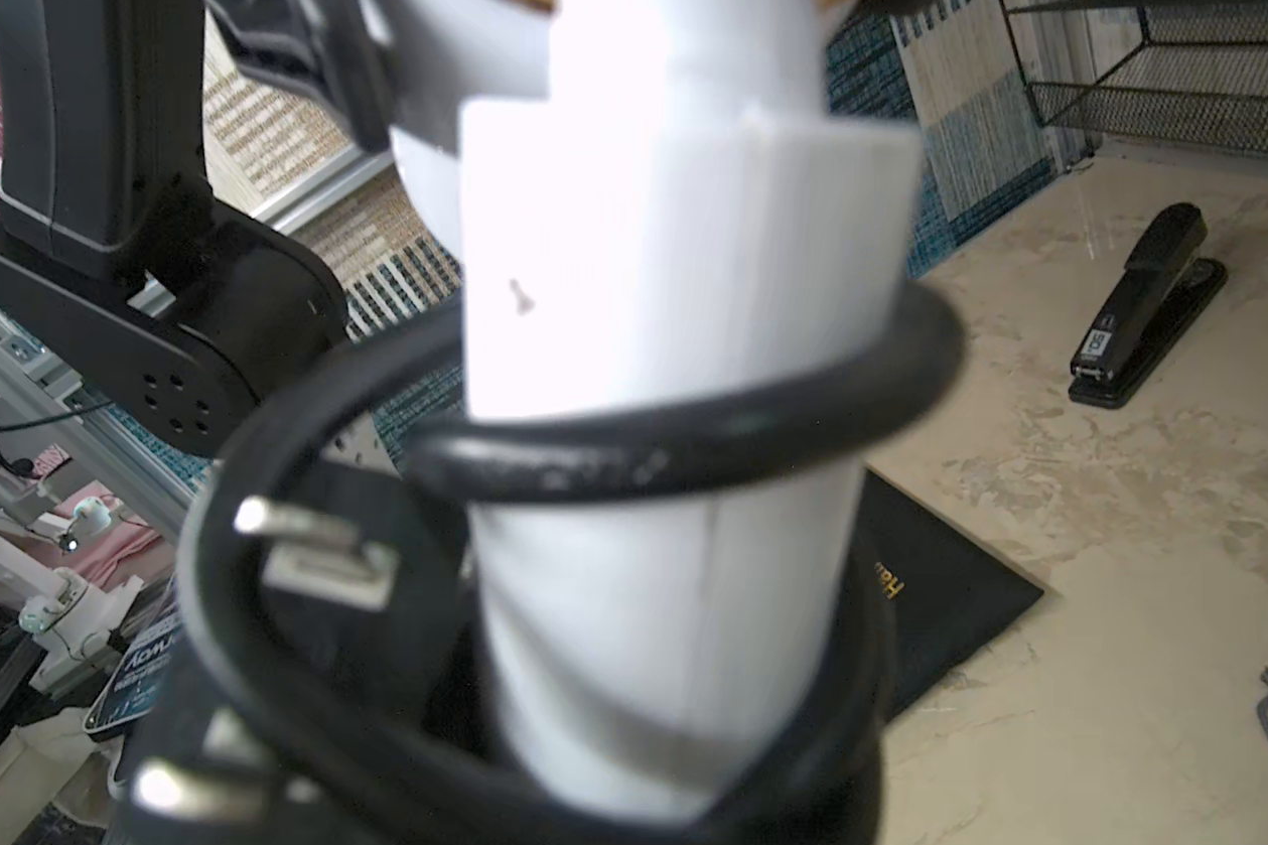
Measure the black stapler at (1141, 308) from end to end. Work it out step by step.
True size ≈ 15.5 cm
Opposite edges: (1070, 397), (1206, 229)
Size in pixels = √((1206 − 1070)² + (397 − 229)²) = 216 px
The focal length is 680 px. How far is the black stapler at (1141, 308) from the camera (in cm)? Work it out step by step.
Distance = focal length × true size / size in pixels = 680 × 15.5 / 216 = 48.8 cm
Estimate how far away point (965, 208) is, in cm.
80.0
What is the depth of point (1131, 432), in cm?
47.5
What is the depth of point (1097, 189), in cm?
67.9
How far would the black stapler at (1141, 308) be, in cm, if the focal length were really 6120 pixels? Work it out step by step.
Distance = focal length × true size / size in pixels = 6120 × 15.5 / 216 = 439.2 cm
